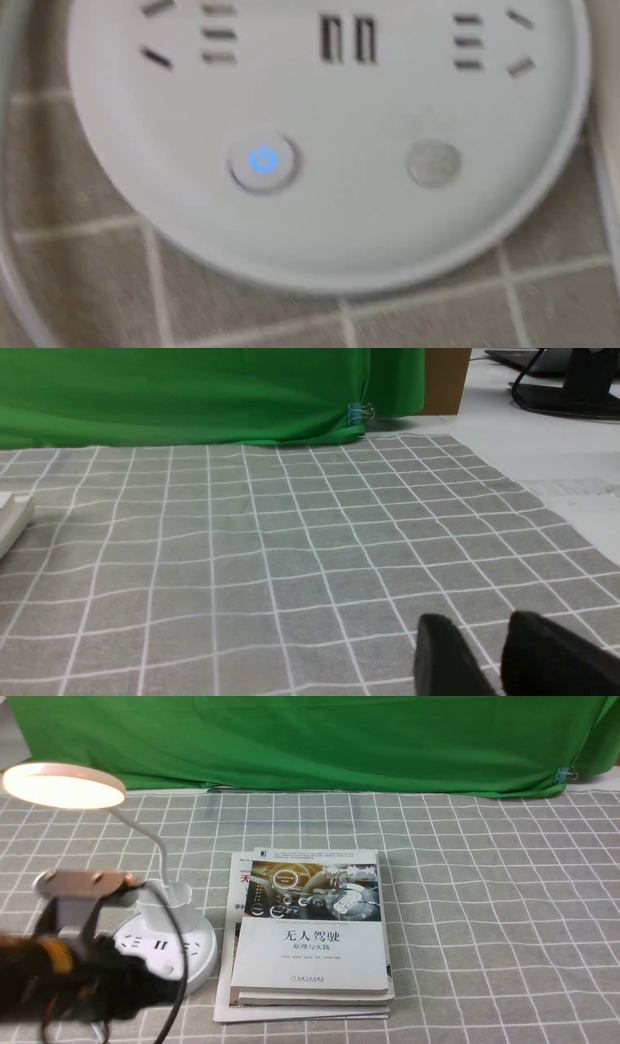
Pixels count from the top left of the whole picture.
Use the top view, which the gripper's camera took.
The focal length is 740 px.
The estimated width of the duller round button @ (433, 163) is 1.4 centimetres.
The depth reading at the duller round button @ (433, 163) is 18.8 centimetres.
